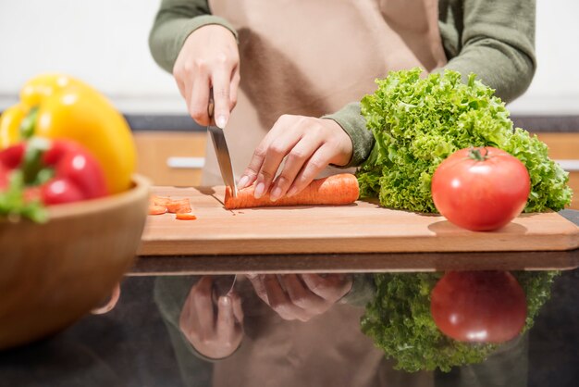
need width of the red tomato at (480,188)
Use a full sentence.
To grasp the red tomato at (480,188), the gripper must open about 3.5 inches.
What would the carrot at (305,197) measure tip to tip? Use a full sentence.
The overall length of the carrot at (305,197) works out to 5.6 inches.
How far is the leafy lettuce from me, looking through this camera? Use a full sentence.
As far as I can tell, the leafy lettuce is 43.8 inches from the camera.
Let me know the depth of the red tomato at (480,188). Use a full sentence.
From where the picture was taken, the red tomato at (480,188) is about 40.1 inches away.
